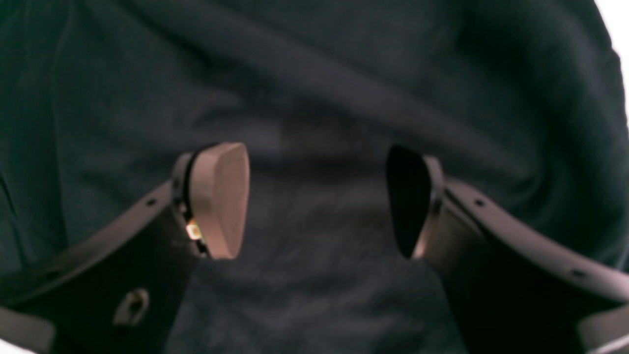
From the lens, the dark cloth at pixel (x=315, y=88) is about 170 mm away.
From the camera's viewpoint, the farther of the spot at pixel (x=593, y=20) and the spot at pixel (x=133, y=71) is the spot at pixel (x=133, y=71).
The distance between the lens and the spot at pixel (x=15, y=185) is 208 mm.
